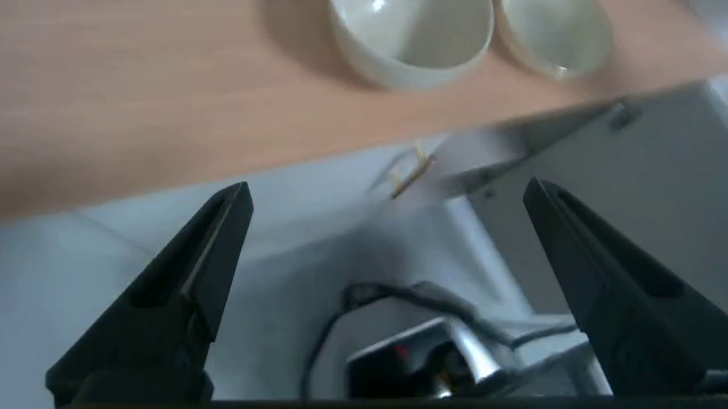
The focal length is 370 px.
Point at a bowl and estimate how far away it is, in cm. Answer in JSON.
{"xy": [413, 41], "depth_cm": 36.4}
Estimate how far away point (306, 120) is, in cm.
30.7
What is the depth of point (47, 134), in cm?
25.4
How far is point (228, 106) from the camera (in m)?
0.294
